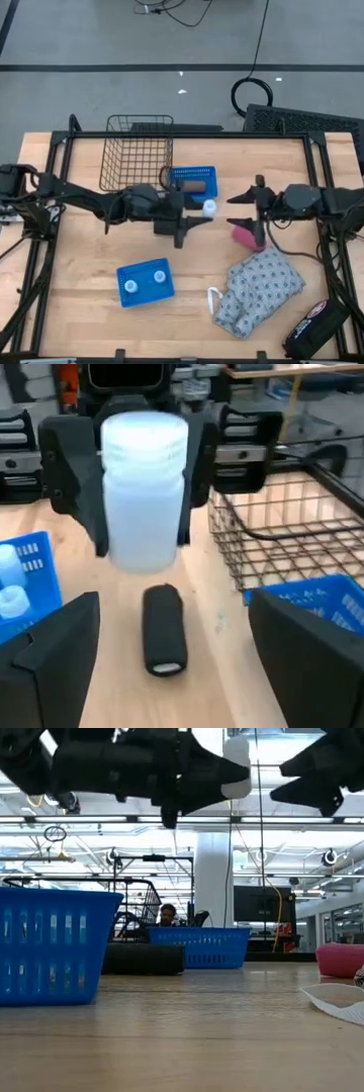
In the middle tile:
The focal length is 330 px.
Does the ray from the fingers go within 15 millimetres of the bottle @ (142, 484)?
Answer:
No.
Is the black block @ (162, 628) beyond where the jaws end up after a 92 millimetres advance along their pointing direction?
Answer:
Yes.
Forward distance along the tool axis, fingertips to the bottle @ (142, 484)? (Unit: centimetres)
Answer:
Estimated 2.0 centimetres.
